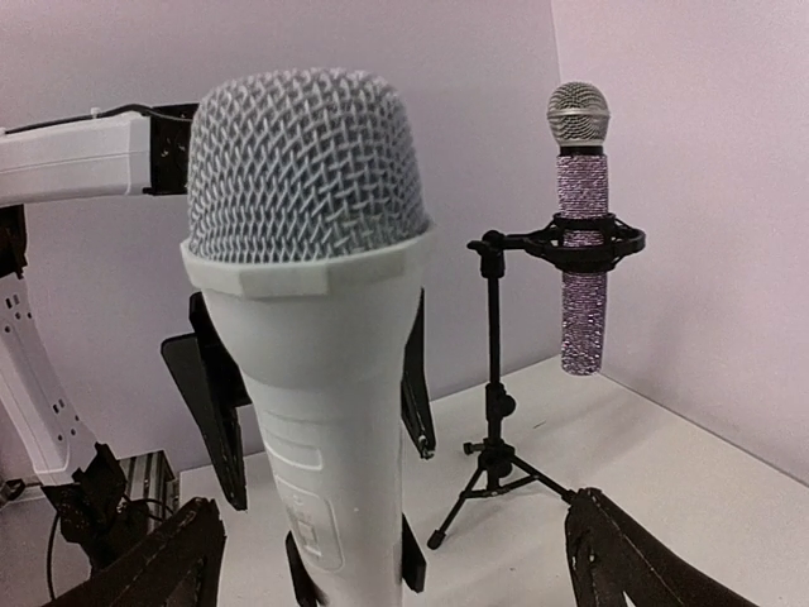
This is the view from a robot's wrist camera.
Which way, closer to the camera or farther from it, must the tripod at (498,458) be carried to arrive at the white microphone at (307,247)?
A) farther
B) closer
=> B)
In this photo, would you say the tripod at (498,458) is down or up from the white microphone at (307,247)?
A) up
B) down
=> B)
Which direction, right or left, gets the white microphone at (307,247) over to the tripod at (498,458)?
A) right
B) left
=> A)
